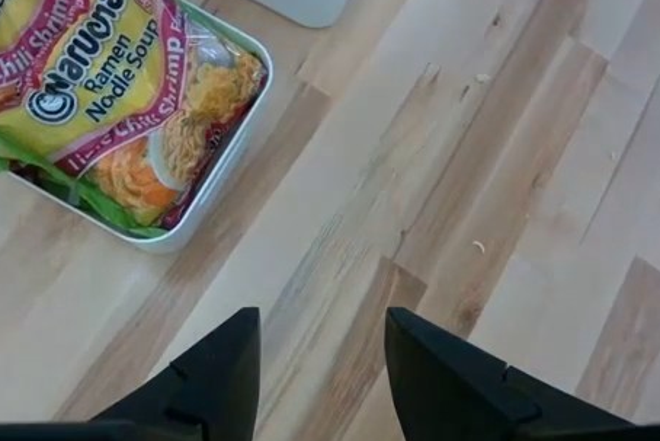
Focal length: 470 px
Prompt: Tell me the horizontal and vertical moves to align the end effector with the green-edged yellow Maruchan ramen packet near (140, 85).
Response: Just 8.4 cm to the left and 5.1 cm up.

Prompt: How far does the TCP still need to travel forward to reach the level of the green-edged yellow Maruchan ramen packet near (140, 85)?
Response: 16.4 cm along the approach axis.

